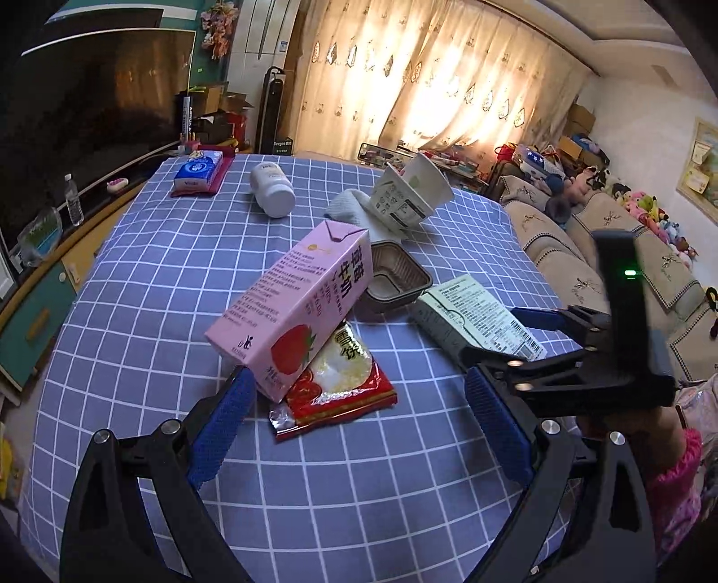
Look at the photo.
Please tell me the depth of the point at [553, 176] as seen from the camera. (in feet) -> From where the picture was taken, the point at [553, 176] is about 5.8 ft away.
distance camera the point at [474, 341]
(in feet) -> The point at [474, 341] is at a depth of 0.6 ft.
What's the z-distance of the point at [151, 137] from the camera, in feet? -> Relative to the camera, the point at [151, 137] sits at a depth of 3.7 ft.
In this image, which is closer: the point at [337, 154] or the point at [421, 325]? -> Comparing the point at [337, 154] and the point at [421, 325], the smaller distance from the camera belongs to the point at [421, 325].
Give me the range from the camera to the point at [198, 141]. (in feet) -> Relative to the camera, the point at [198, 141] sits at a depth of 4.5 ft.
